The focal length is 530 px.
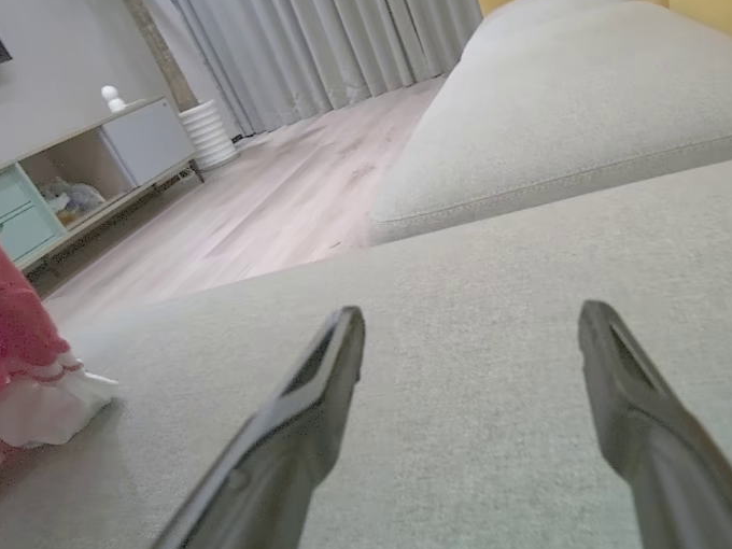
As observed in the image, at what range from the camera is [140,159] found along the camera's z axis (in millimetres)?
2810

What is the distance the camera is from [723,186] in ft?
1.009

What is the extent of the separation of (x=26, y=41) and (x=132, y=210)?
0.920 metres

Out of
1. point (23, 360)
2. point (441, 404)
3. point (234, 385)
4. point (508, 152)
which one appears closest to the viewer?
point (441, 404)

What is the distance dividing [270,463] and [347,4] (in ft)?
12.770

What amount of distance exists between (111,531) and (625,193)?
36.5 cm

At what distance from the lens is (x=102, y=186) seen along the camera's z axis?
2802 millimetres

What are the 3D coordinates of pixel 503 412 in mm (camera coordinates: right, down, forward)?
(57, 59, 217)

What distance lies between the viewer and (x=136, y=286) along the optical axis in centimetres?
196.9

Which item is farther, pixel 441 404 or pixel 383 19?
pixel 383 19

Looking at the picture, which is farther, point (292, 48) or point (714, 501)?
point (292, 48)

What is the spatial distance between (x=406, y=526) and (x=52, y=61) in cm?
333.5

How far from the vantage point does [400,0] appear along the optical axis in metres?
3.436

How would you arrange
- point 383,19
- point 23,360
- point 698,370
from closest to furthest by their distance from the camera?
1. point 698,370
2. point 23,360
3. point 383,19

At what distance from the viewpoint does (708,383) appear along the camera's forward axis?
0.183 meters

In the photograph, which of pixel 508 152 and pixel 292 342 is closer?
pixel 292 342

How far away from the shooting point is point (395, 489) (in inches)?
8.27

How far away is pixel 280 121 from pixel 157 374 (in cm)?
387.2

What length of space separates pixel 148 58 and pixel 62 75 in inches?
25.80

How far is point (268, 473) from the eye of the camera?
0.077 m

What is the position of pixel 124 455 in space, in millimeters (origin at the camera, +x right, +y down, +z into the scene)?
(-132, 101, 319)

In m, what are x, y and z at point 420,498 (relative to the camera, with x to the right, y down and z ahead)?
(0.021, 0.085, 0.200)

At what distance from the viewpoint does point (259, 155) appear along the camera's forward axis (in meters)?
3.294
